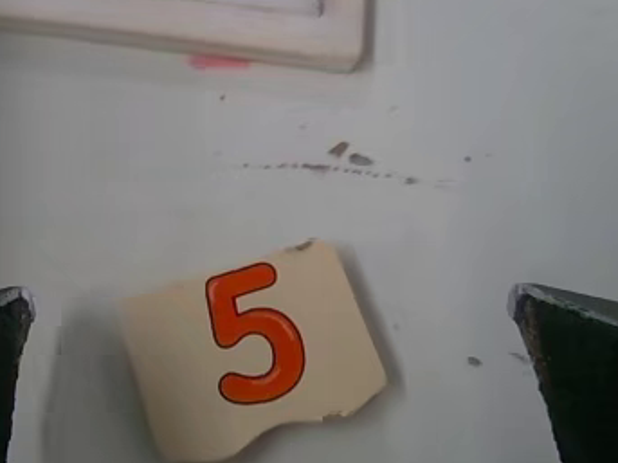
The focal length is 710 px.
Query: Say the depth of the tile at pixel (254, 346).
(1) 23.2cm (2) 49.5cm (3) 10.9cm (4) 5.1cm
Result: (3) 10.9cm
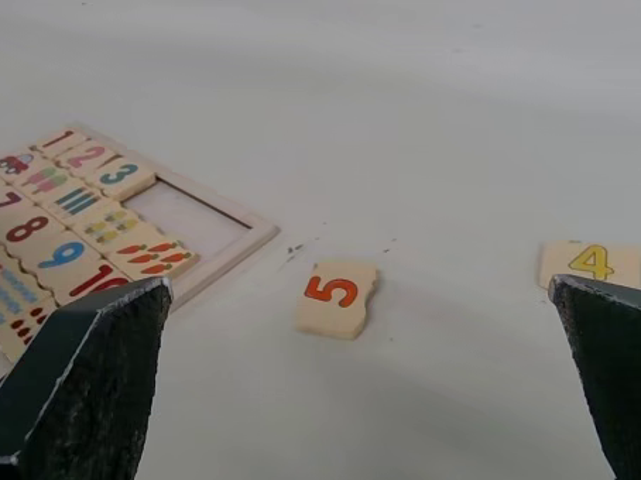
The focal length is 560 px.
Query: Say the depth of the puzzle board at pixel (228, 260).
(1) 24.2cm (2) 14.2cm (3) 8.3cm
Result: (1) 24.2cm
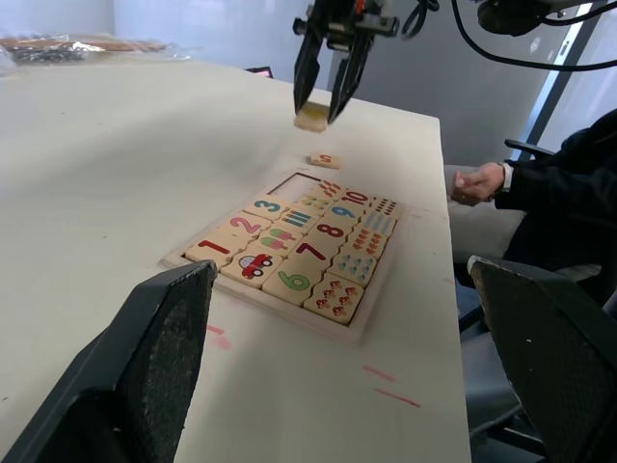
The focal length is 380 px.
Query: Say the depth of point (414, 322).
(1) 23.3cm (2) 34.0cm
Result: (1) 23.3cm
